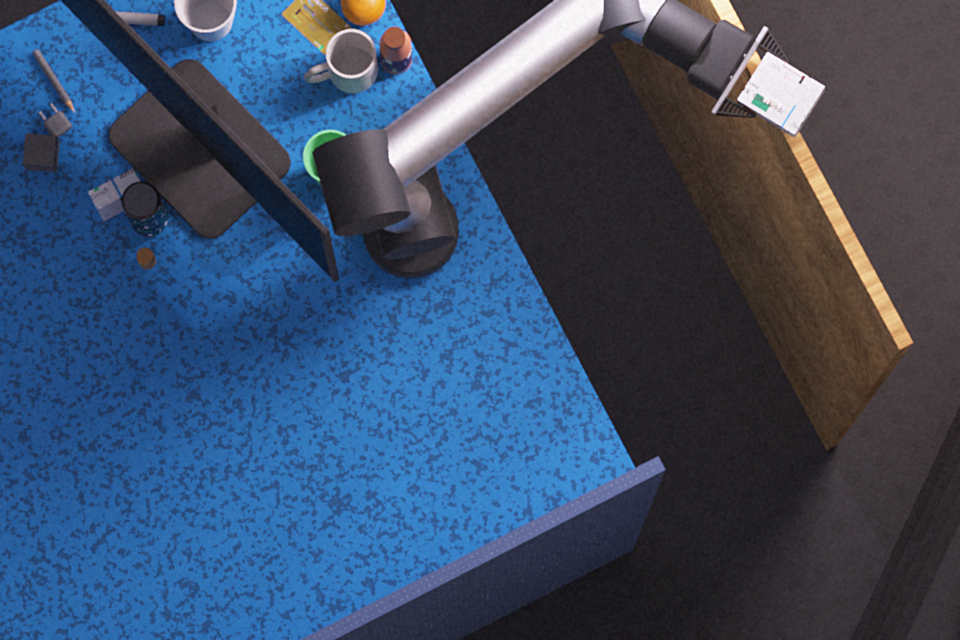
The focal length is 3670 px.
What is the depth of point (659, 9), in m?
4.811
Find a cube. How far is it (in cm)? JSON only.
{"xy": [41, 152], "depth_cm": 506.9}
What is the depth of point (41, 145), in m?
5.071
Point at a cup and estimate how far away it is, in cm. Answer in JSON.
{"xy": [207, 17], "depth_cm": 514.1}
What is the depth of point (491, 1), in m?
5.947
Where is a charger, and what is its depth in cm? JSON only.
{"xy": [56, 123], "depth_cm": 510.6}
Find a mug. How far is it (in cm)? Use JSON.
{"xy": [348, 62], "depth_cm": 513.1}
